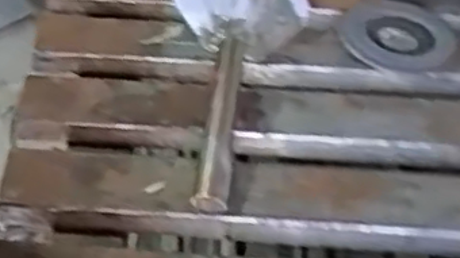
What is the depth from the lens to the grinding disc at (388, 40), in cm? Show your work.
Opposite edges: (334, 24), (457, 49)
True size across the view: about 10.5 cm
Size in the image = sqrt((457 - 334)^2 + (49 - 24)^2) = 126 px
Focal length: about 760 px
Depth = focal length * true size / size in the image = 760 * 10.5 / 126 = 63.3 cm
